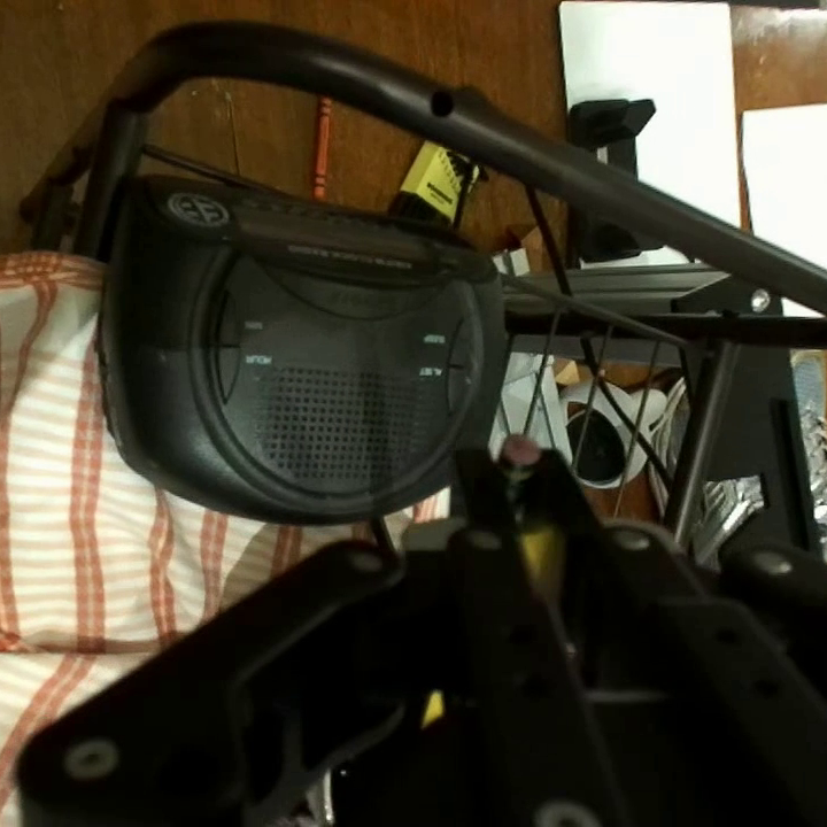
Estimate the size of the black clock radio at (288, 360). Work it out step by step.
True size ≈ 13.6 cm
Edge pixels: (101, 325), (496, 399)
Size in pixels = √((496 − 101)² + (399 − 325)²) = 402 px
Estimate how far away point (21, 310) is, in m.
0.268
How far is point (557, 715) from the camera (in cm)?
8.3
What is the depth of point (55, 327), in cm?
26.5
